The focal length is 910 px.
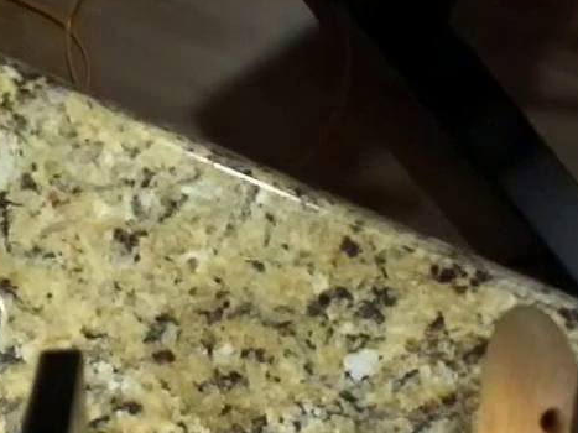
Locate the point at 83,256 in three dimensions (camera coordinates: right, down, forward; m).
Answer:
(-0.080, 0.016, 0.347)

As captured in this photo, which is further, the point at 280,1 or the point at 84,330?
the point at 280,1

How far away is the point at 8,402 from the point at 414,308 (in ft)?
0.521

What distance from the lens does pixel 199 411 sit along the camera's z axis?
33.7 centimetres

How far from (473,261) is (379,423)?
0.072m

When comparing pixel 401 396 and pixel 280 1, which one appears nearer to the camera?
pixel 401 396

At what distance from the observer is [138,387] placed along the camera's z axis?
33.7 centimetres

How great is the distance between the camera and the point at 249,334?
34.4 cm

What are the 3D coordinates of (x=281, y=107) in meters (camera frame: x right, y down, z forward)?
(-0.014, -0.147, 1.255)

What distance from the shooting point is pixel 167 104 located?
124.7 centimetres

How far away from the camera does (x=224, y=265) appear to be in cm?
35.0

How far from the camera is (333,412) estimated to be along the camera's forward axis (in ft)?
1.116

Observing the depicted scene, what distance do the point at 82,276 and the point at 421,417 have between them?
0.139 metres

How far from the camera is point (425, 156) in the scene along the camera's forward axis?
4.100 ft

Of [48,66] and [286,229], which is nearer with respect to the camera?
[286,229]

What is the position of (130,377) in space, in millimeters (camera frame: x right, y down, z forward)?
(-60, 62, 338)

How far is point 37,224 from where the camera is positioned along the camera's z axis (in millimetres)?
349

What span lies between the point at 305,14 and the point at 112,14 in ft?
0.875

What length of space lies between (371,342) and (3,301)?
0.143 m

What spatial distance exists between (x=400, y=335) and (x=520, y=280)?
51 mm

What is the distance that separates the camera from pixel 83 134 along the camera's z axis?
35.9 centimetres
